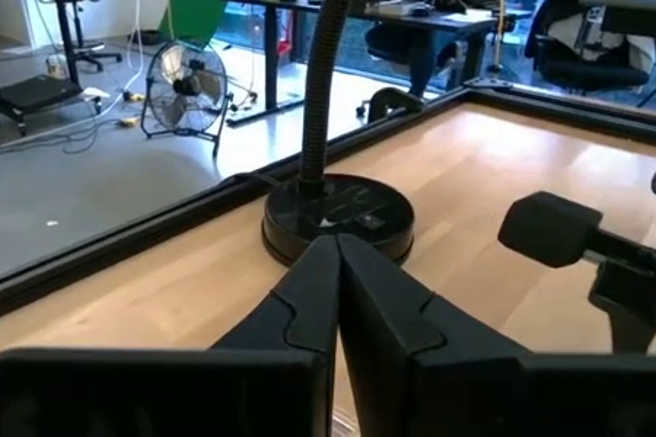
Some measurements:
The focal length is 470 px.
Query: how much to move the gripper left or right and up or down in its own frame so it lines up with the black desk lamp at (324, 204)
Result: It's 2.2 cm right and 9.8 cm down in the gripper's frame.
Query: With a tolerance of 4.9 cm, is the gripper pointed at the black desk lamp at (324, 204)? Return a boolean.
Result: False
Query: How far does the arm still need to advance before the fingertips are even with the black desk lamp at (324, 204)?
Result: Something like 26.4 cm.
